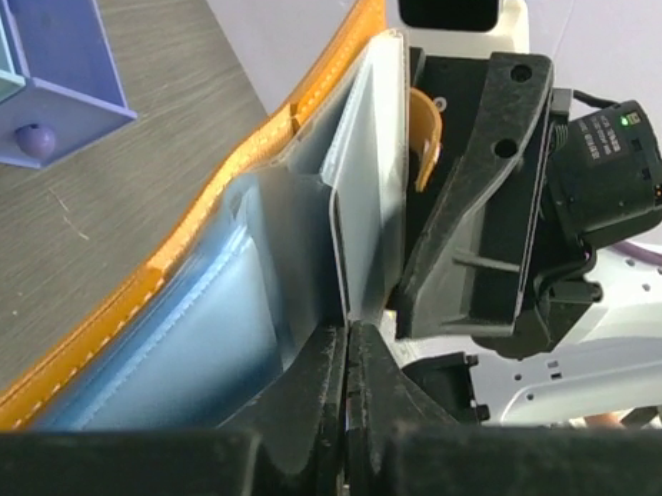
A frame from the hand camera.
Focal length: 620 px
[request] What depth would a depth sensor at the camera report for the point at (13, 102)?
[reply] 11.9 in
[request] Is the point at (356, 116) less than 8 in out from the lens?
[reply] yes
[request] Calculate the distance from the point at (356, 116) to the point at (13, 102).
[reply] 9.2 in
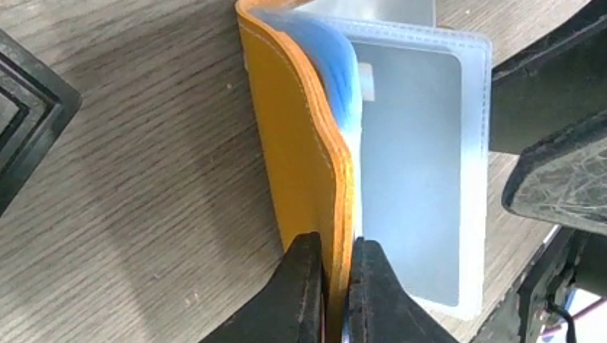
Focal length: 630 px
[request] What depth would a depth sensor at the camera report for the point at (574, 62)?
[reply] 6.1 in
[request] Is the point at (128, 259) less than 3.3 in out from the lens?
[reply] no
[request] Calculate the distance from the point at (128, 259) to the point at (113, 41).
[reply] 2.2 in
